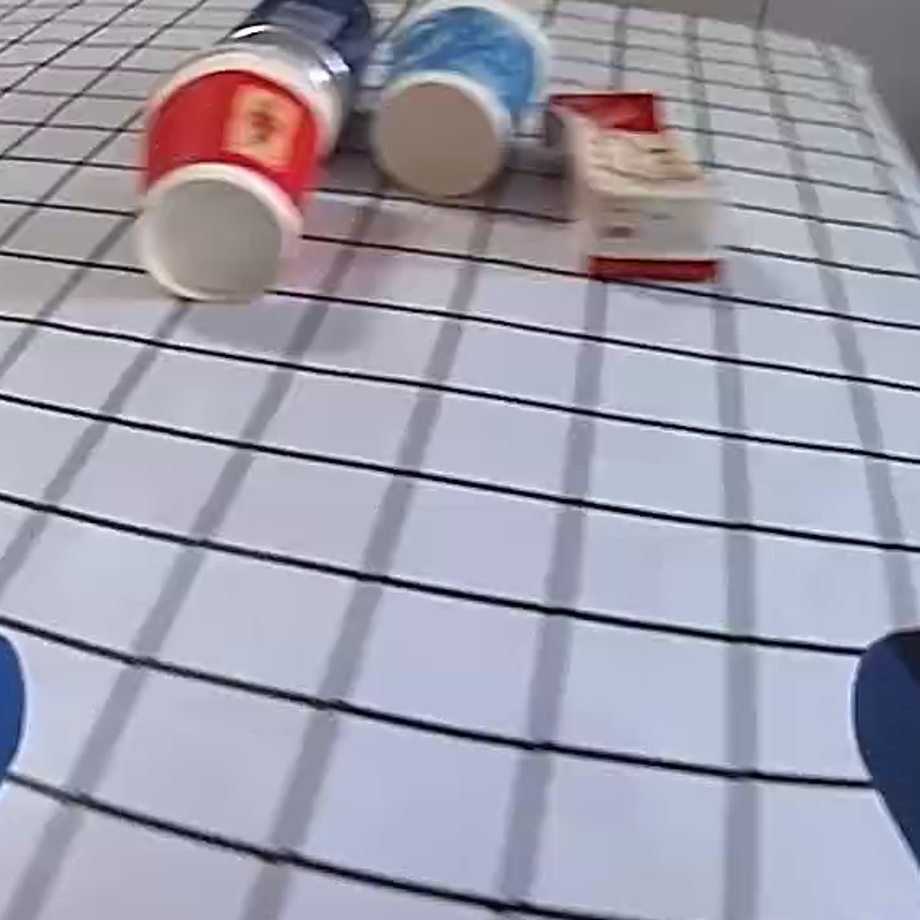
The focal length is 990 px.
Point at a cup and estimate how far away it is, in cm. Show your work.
Location: (462, 91)
Edges: (384, 76), (539, 112)
Span in the image = sqrt((539 - 384)**2 + (112 - 76)**2) = 159 px
Physical span ~ 6.3 cm
Depth = focal length * physical span / span in the image = 990 * 6.3 / 159 = 39.2 cm
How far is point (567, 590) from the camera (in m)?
0.237
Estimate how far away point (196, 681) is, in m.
0.211
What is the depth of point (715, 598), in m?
0.236
